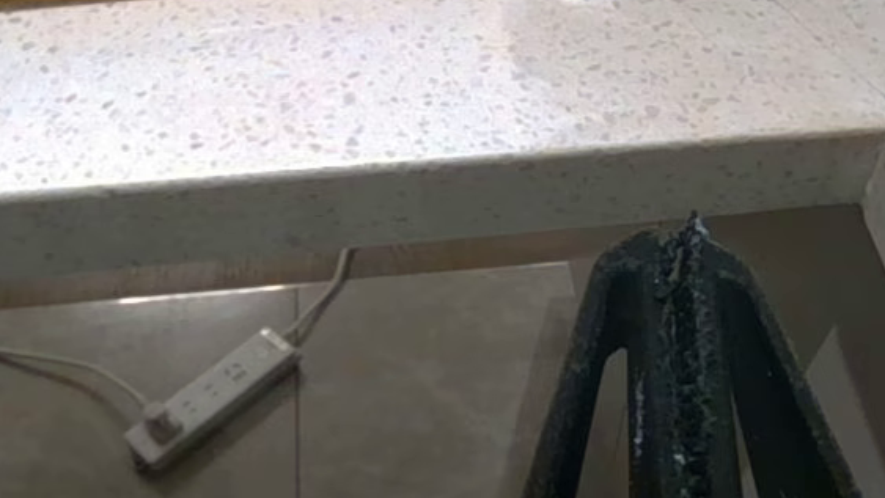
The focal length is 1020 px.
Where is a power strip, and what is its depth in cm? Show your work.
Location: (227, 388)
Opposite edges: (134, 456), (285, 338)
Size in pixels = sqrt((285 - 134)**2 + (456 - 338)**2) = 192 px
Real size ~ 21.7 cm
Distance = focal length * real size / size in pixels = 1020 * 21.7 / 192 = 115.3 cm
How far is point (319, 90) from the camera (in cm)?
31.6
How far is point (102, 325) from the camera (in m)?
1.268
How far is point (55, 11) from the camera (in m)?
0.329
